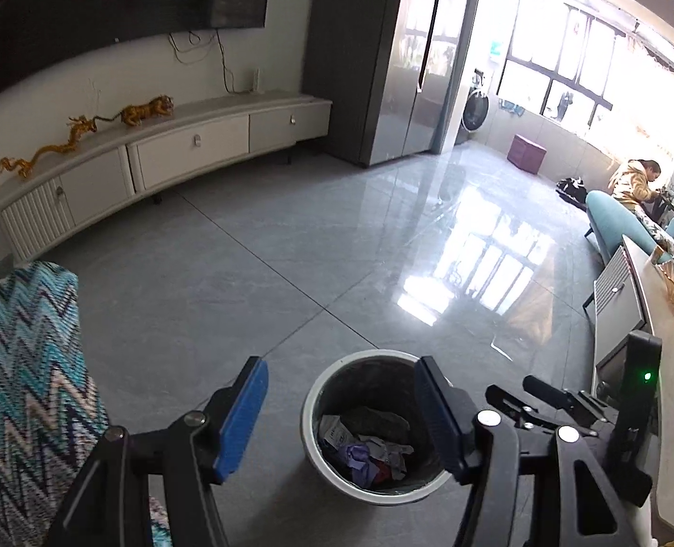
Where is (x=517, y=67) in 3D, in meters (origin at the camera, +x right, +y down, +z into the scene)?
(2.169, -2.540, 2.381)

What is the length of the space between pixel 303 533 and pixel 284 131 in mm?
1669

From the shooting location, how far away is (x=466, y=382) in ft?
2.381

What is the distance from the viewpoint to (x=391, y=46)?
1162 millimetres

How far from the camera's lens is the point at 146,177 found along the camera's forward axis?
0.992 m

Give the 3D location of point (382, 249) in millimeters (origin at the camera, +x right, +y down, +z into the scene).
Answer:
(174, -92, 1120)

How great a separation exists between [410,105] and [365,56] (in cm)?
47.6

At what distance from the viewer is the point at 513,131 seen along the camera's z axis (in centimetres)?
279.9

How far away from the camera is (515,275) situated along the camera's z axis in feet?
3.721

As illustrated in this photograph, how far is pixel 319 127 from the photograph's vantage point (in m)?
1.623

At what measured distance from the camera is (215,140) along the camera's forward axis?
1.163m

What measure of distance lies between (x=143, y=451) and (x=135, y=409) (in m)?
0.696

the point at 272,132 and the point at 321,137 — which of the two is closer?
the point at 272,132

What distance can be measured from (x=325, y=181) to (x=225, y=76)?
0.833 metres

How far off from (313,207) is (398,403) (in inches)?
38.57

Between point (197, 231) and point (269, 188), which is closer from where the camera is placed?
point (197, 231)

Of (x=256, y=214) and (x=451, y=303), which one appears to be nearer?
(x=451, y=303)

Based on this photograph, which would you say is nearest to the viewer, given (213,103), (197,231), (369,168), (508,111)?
(197,231)

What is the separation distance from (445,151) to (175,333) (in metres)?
2.498

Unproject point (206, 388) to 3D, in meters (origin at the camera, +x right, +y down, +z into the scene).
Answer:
(-0.319, 0.277, 0.622)

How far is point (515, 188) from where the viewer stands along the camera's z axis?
6.772ft

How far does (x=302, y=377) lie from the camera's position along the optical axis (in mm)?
689

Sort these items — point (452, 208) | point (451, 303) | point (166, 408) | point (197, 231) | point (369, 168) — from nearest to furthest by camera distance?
point (166, 408) → point (451, 303) → point (197, 231) → point (452, 208) → point (369, 168)
